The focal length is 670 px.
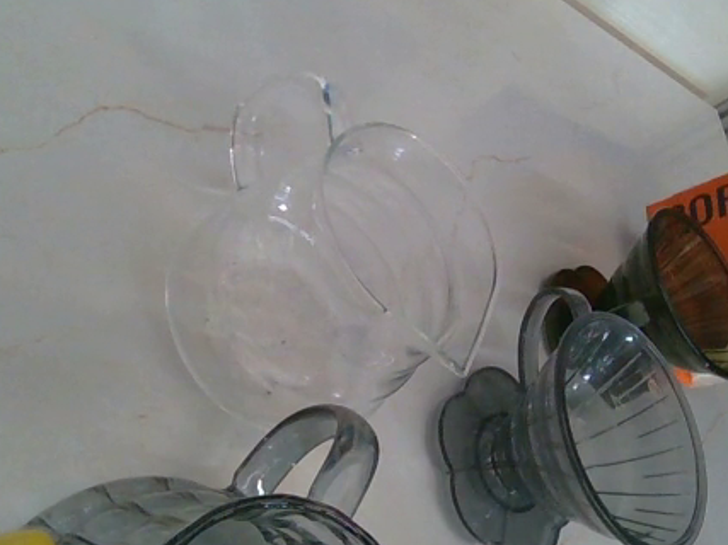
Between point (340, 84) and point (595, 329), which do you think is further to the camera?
point (340, 84)

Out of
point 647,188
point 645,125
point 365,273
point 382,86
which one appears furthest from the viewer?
point 645,125

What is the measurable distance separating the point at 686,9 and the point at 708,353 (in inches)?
17.52

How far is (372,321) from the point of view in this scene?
31.6cm

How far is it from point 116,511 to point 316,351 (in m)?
0.12

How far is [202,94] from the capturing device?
1.036ft

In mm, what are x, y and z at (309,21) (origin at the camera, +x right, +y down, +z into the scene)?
(-30, -141, 386)

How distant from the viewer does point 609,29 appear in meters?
0.69

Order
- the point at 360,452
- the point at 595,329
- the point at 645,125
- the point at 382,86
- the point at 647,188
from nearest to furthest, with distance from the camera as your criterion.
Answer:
the point at 360,452, the point at 595,329, the point at 382,86, the point at 647,188, the point at 645,125

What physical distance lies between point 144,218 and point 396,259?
5.19 inches

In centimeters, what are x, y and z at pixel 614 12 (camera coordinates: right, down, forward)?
(25.1, -26.0, 67.7)

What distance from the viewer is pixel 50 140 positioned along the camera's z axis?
0.26 metres

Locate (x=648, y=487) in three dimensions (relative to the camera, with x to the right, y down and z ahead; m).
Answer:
(0.132, 0.100, 0.301)

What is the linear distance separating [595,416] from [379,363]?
114 millimetres

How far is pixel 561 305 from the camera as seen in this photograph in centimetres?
34.2

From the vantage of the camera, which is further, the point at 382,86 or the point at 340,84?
the point at 382,86

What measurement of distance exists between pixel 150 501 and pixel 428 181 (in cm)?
26.0

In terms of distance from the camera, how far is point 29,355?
0.732ft

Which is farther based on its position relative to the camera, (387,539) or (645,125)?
(645,125)

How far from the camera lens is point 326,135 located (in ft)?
1.17

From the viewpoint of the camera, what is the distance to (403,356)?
1.000 ft

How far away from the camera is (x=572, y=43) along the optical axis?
60.6cm

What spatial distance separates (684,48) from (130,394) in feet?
2.35
